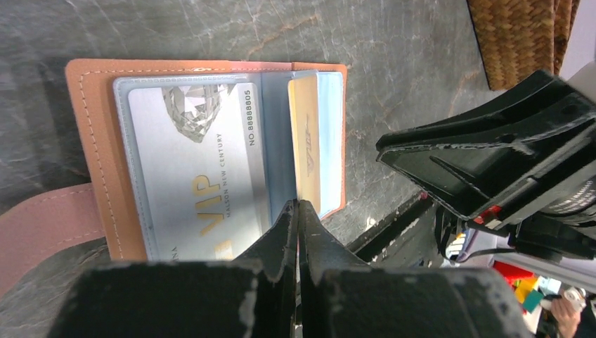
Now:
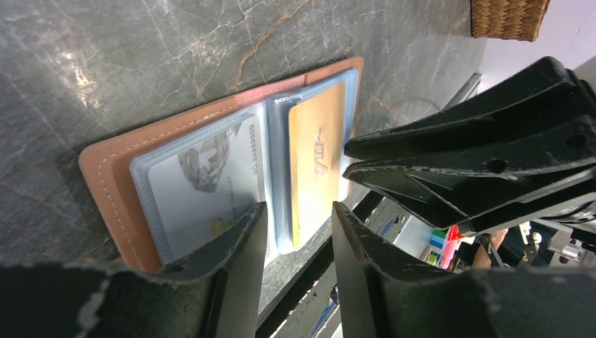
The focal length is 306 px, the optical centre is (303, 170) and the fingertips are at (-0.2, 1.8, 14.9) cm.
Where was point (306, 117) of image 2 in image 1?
[299, 97]
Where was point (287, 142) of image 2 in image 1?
[286, 111]
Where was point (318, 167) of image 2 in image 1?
[309, 159]
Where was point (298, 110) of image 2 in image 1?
[294, 84]
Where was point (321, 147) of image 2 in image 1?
[309, 137]
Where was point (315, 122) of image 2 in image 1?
[304, 106]
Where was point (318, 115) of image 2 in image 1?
[306, 101]
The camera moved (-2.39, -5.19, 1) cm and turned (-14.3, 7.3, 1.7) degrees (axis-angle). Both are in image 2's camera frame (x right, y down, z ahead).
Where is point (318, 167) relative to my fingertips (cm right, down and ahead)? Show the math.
Same point in image 1: (309, 159)
Lens distortion: small
Without the rotation = (309, 159) rotated by (14.3, -7.3, -1.7) degrees = (268, 80)
Disparity in y = 80 − 167 = -87 px
Pixels from centre = 80 − 170 = -90 px
Depth = (focal length × move down − pixels from centre × move ahead) / disparity = (306 × (-5.19) − (-90) × 1) / (-87) = (-1588.14 − (-90)) / (-87) = -1498.14 / (-87) = 17.2 cm
Right of the camera = (x − centre x) × depth / focal length = (318 − 303) × 17.2 / 306 = 0.8 cm
Down from the camera = (y − centre y) × depth / focal length = (167 − 170) × 17.2 / 306 = -0.2 cm
Offset = (right, down, depth) − fingertips = (0.8, -0.2, 17.2) − (-0.2, 1.8, 14.9) = (1.0, -2.0, 2.3) cm
Between the fingers? no
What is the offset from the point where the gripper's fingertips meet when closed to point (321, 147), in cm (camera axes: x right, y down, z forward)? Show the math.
Same point in image 1: (309, 137)
Lens distortion: small
Without the rotation = (309, 137) rotated by (14.3, -7.3, -1.7) degrees = (267, 56)
Disparity in y = 56 − 147 = -91 px
Pixels from centre = 56 − 170 = -114 px
Depth = (focal length × move down − pixels from centre × move ahead) / disparity = (306 × (-5.19) − (-114) × 1) / (-91) = (-1588.14 − (-114)) / (-91) = -1474.14 / (-91) = 16.2 cm
Right of the camera = (x − centre x) × depth / focal length = (321 − 303) × 16.2 / 306 = 1.0 cm
Down from the camera = (y − centre y) × depth / focal length = (147 − 170) × 16.2 / 306 = -1.2 cm
Offset = (right, down, depth) − fingertips = (1.0, -1.2, 16.2) − (-0.2, 1.8, 14.9) = (1.2, -3.0, 1.3) cm
Between the fingers? no
